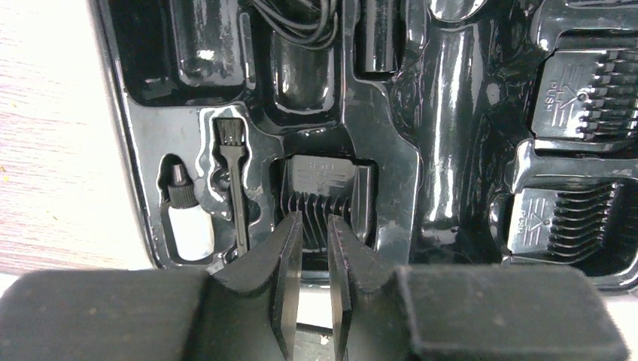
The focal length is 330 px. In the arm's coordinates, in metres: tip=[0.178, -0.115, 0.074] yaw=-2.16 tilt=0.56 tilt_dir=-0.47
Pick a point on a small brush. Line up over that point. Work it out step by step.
Small brush: pixel (234, 181)
Where the gripper would land: (314, 210)
Offset right in the picture ≈ -0.040 m
Offset up in the picture ≈ 0.014 m
Picture right, in the arm's axes = (cos(yaw), sin(yaw)) = (cos(-2.16), sin(-2.16)) = (-0.556, -0.831)
Picture up, in the arm's axes = (-sin(yaw), cos(yaw)) = (0.831, -0.556)
Move = offset right × picture right + offset up × picture up = -0.040 × (-0.556, -0.831) + 0.014 × (0.831, -0.556) = (0.034, 0.025) m
Target = tip + move = (0.178, -0.115) + (0.034, 0.025) = (0.212, -0.090) m
Length of the move = √(0.034² + 0.025²) = 0.042 m
Lined up before moving (within 0.02 m)? 0.042 ≥ 0.02, so no
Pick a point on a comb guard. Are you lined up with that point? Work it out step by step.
Comb guard: pixel (323, 189)
Where the gripper would land: (314, 210)
Offset right in the picture ≈ 0.004 m
Offset up in the picture ≈ 0.010 m
Picture right, in the arm's axes = (cos(yaw), sin(yaw)) = (cos(-2.16), sin(-2.16)) = (-0.556, -0.831)
Picture up, in the arm's axes = (-sin(yaw), cos(yaw)) = (0.831, -0.556)
Move = offset right × picture right + offset up × picture up = 0.004 × (-0.556, -0.831) + 0.010 × (0.831, -0.556) = (0.006, -0.009) m
Target = tip + move = (0.178, -0.115) + (0.006, -0.009) = (0.184, -0.124) m
Length of the move = √(0.006² + (-0.009)²) = 0.011 m
Lined up (within 0.02 m)? 0.011 < 0.02, so yes
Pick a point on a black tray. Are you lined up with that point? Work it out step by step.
Black tray: pixel (445, 121)
Where the gripper would land: (314, 210)
Offset right in the picture ≈ 0.065 m
Offset up in the picture ≈ 0.043 m
Picture right, in the arm's axes = (cos(yaw), sin(yaw)) = (cos(-2.16), sin(-2.16)) = (-0.556, -0.831)
Picture up, in the arm's axes = (-sin(yaw), cos(yaw)) = (0.831, -0.556)
Move = offset right × picture right + offset up × picture up = 0.065 × (-0.556, -0.831) + 0.043 × (0.831, -0.556) = (0.000, -0.078) m
Target = tip + move = (0.178, -0.115) + (0.000, -0.078) = (0.178, -0.193) m
Length of the move = √(0.000² + (-0.078)²) = 0.078 m
Lined up (within 0.02 m)? 0.078 ≥ 0.02, so no
